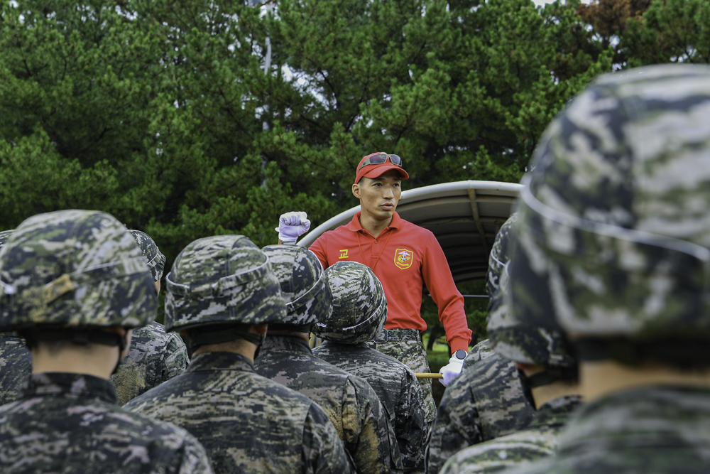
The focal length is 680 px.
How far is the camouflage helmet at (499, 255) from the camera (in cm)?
302.3
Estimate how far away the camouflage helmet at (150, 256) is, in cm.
454.7
